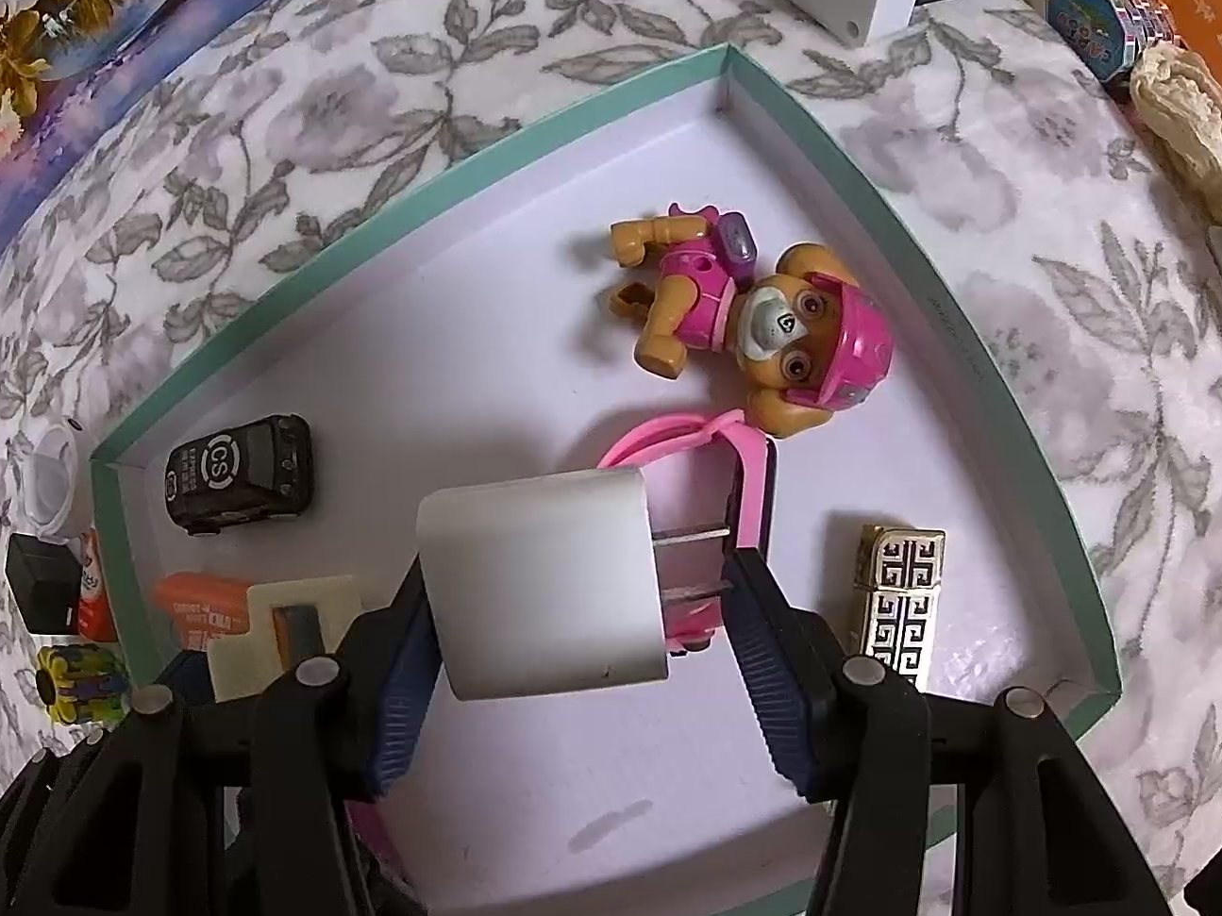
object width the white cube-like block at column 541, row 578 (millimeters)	40
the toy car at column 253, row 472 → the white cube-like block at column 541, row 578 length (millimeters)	112
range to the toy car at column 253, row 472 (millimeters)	156
